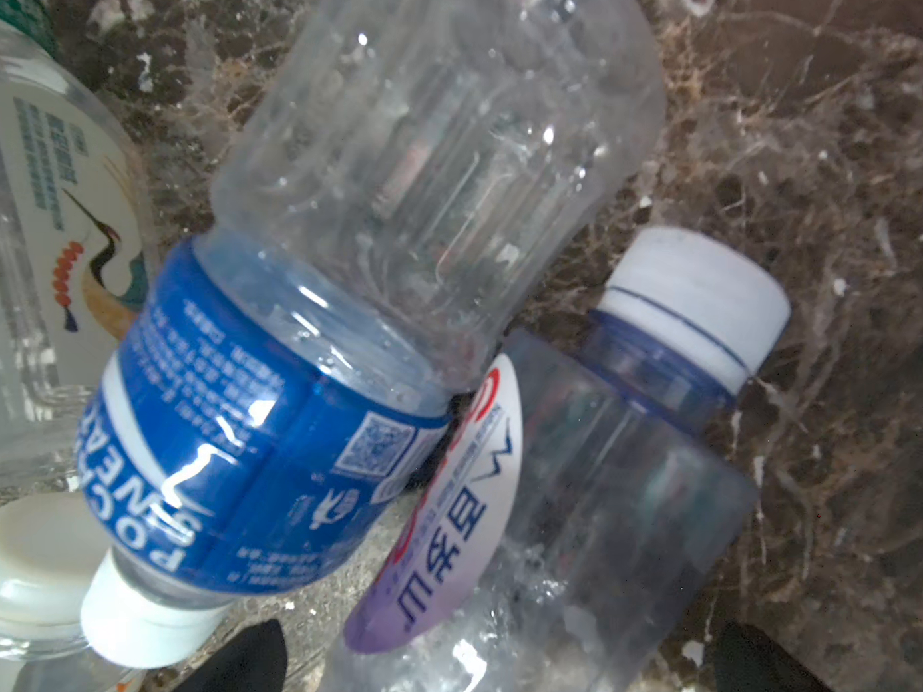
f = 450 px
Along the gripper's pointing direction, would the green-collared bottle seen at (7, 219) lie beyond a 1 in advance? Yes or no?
Yes.
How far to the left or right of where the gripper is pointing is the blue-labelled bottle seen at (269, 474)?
37 mm to the left.
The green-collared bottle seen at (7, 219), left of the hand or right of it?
Left.
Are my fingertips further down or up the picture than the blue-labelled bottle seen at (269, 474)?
Down.
